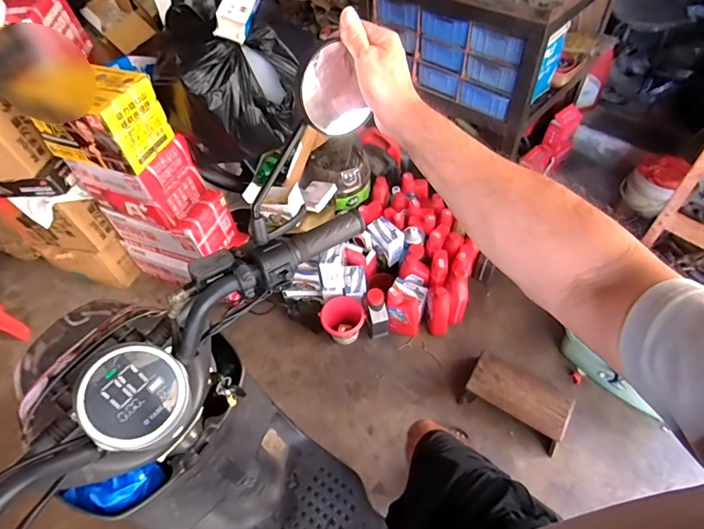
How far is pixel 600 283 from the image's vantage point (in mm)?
334

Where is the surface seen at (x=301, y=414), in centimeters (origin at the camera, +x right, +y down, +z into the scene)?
(-16.9, 49.8, 142.3)

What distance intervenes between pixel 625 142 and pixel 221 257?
8.153ft

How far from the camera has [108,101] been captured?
1116mm

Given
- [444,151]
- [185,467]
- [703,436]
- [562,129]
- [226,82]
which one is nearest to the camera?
[703,436]

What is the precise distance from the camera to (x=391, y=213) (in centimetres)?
177.6

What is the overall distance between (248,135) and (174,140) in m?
0.25

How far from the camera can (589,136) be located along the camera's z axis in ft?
7.86

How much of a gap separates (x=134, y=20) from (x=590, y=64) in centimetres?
206.4

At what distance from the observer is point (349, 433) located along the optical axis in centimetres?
140.5

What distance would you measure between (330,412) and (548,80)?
1.62m

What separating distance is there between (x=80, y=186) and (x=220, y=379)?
3.787 ft

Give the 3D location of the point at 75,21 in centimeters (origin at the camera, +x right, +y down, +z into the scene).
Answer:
(-95.9, -84.3, 148.6)

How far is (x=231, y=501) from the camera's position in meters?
1.02

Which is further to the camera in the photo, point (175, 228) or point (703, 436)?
point (175, 228)

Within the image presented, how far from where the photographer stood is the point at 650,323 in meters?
0.28

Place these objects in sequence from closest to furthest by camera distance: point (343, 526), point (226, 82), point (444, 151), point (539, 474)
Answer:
1. point (444, 151)
2. point (343, 526)
3. point (226, 82)
4. point (539, 474)

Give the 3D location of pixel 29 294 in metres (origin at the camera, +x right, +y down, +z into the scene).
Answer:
(-1.442, 0.133, 1.921)

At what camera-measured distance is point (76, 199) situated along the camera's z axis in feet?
4.93

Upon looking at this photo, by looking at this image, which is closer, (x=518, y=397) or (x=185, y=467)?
(x=185, y=467)

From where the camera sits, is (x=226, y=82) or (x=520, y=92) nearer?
(x=226, y=82)

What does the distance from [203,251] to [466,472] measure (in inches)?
47.08

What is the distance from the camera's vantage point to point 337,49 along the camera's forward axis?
0.47 meters
